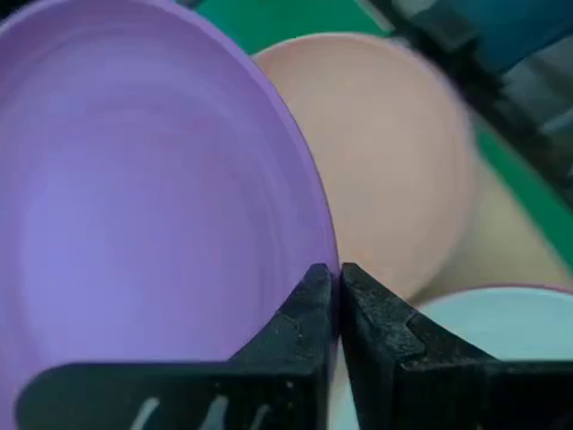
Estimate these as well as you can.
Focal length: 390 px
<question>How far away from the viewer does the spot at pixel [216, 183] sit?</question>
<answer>About 14.1 cm.</answer>
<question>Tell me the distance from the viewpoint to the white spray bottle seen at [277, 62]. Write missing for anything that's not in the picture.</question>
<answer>missing</answer>
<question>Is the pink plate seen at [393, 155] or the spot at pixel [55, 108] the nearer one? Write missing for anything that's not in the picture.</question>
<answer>The spot at pixel [55, 108].</answer>
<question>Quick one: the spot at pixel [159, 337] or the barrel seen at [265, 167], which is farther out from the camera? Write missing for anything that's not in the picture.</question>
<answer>missing</answer>
